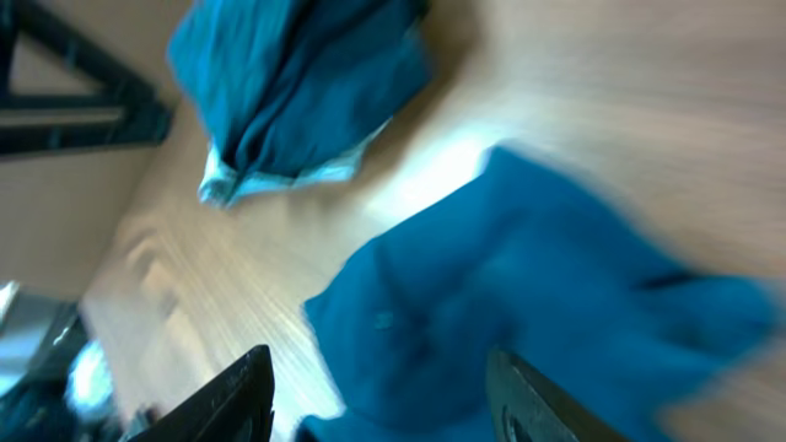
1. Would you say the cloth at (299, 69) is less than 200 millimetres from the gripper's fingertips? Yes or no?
no
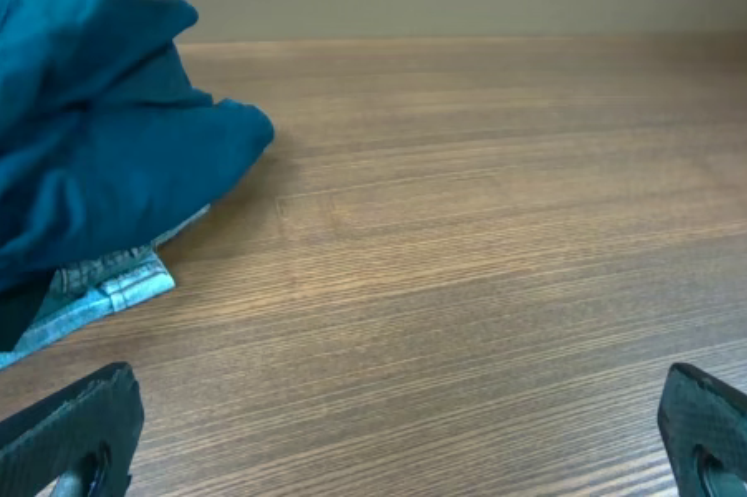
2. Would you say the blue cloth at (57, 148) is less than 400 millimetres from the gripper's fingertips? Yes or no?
yes
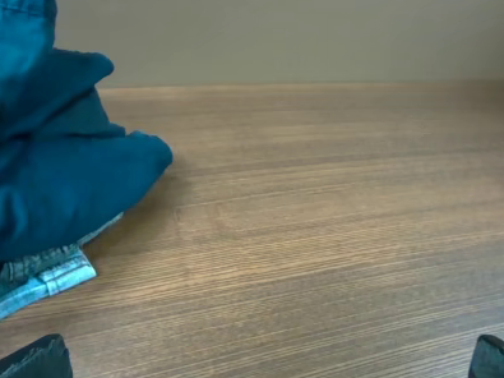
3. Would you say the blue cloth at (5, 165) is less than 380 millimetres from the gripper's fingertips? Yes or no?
yes
